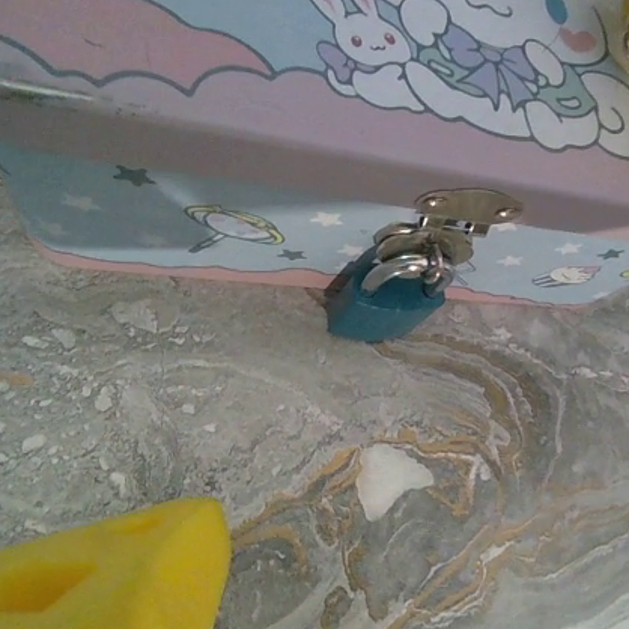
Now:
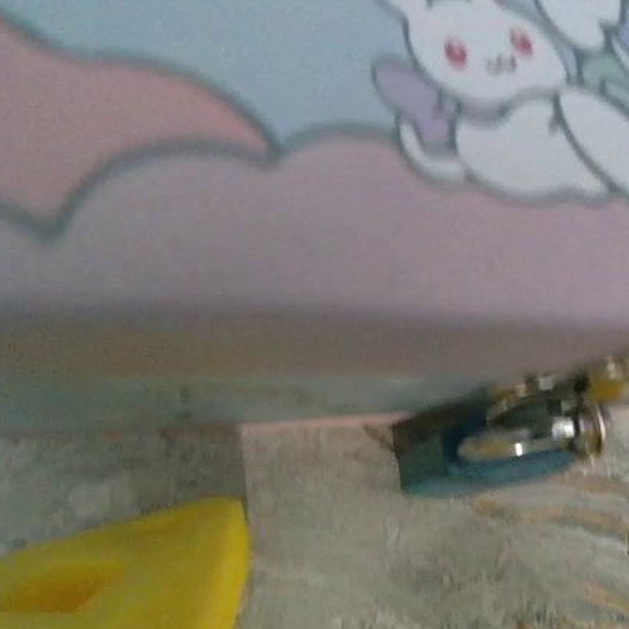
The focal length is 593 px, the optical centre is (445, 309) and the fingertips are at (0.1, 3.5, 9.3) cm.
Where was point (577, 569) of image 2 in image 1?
[447, 399]
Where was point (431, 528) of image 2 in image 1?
[347, 359]
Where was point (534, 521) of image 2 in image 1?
[419, 365]
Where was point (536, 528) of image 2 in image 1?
[420, 369]
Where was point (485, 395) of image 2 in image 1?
[376, 241]
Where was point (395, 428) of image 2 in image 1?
[326, 290]
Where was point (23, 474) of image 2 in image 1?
[82, 291]
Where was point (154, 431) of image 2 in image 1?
[167, 274]
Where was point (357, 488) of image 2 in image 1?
[299, 327]
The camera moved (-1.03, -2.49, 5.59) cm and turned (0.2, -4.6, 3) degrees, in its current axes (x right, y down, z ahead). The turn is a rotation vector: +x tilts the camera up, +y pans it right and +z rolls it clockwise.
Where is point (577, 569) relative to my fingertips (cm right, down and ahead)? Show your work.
Match in image 1: (447, 399)
Lens distortion: small
Without the rotation = (447, 399) rotated by (-0.2, 4.6, -3) degrees = (500, 400)
Disparity in y = 400 − 569 = -169 px
Pixels from centre = 400 − 309 = 91 px
Depth = (focal length × move down − pixels from centre × move ahead) ÷ disparity = (593 × (-2.49) − 91 × 5.59) ÷ (-169) = (-1476.57 − 508.69) ÷ (-169) = -1985.26 ÷ (-169) = 11.7 cm
Right of the camera = (x − centre x) × depth ÷ focal length = (577 − 445) × 11.7 ÷ 593 = 2.6 cm
Down from the camera = (y − centre y) × depth ÷ focal length = (569 − 309) × 11.7 ÷ 593 = 5.1 cm
Offset = (right, down, depth) − fingertips = (2.6, 5.1, 11.7) − (0.1, 3.5, 9.3) = (2.5, 1.6, 2.4) cm
Between the fingers? no
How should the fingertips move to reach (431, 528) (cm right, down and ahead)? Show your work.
Match in image 1: (347, 359)
Lens distortion: small
Without the rotation = (347, 359) rotated by (-0.2, 4.6, -3) degrees = (398, 364)
Disparity in y = 364 − 528 = -164 px
Pixels from centre = 364 − 309 = 55 px
Depth = (focal length × move down − pixels from centre × move ahead) ÷ disparity = (593 × (-2.49) − 55 × 5.59) ÷ (-164) = (-1476.57 − 307.45) ÷ (-164) = -1784.02 ÷ (-164) = 10.9 cm
Right of the camera = (x − centre x) × depth ÷ focal length = (431 − 445) × 10.9 ÷ 593 = -0.3 cm
Down from the camera = (y − centre y) × depth ÷ focal length = (528 − 309) × 10.9 ÷ 593 = 4.0 cm
Offset = (right, down, depth) − fingertips = (-0.3, 4.0, 10.9) − (0.1, 3.5, 9.3) = (-0.4, 0.5, 1.6) cm
Between the fingers? maybe
